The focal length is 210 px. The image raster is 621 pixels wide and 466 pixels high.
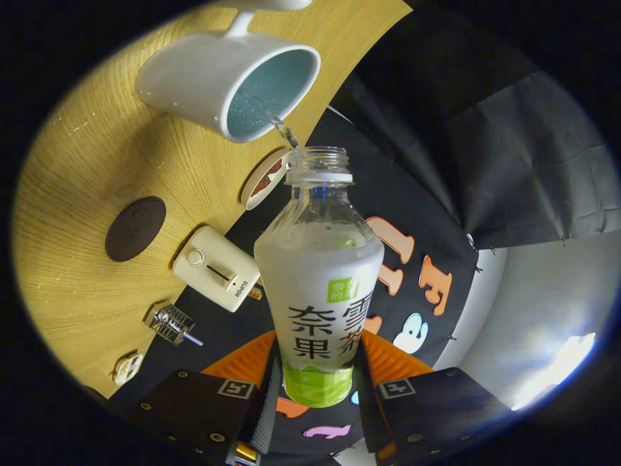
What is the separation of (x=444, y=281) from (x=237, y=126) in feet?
4.228

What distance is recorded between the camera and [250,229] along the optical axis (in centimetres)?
66.3

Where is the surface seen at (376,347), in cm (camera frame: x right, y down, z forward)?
(3.8, 7.5, 10.1)

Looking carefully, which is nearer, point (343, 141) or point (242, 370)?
point (242, 370)

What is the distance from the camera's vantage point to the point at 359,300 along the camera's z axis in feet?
0.278

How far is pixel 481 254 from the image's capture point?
1361mm

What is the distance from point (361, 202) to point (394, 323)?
0.626 meters

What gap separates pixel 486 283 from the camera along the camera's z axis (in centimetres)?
139.3

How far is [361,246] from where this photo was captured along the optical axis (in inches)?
3.08

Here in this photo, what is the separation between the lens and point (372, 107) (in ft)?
2.528

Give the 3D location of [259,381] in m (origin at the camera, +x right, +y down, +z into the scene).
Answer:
(-0.024, 0.077, 0.072)

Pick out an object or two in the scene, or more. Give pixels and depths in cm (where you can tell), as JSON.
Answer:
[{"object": "table", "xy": [94, 194]}, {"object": "cup", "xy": [229, 81]}, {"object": "small white appliance", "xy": [217, 268], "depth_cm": 34.5}, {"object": "dark round coaster", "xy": [136, 228]}, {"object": "bottle", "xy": [319, 285], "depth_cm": 7.6}]

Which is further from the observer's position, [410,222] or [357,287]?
[410,222]

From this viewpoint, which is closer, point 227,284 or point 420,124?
point 227,284

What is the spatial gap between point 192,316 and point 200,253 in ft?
1.173

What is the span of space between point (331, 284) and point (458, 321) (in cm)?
161.2

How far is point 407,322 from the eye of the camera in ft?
2.772

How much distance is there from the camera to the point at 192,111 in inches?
2.59
